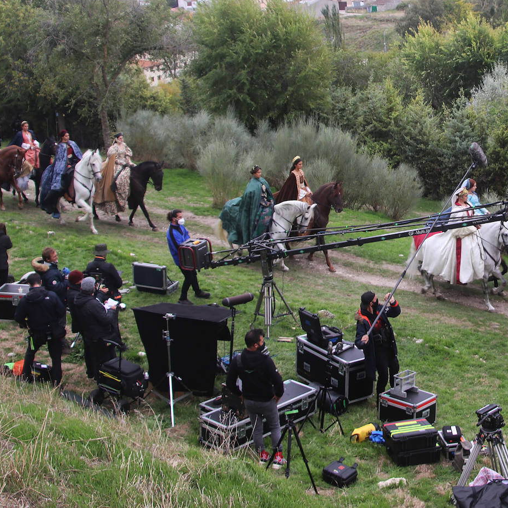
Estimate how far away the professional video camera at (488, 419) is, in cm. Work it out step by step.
Edges: (476, 423), (504, 423)
Real span ~ 25.4 cm
Span in the image = 504 - 476 = 28 px
Focal length ~ 610 px
Distance from the camera = focal length * real span / span in the image = 610 * 25.4 / 28 = 553.4 cm
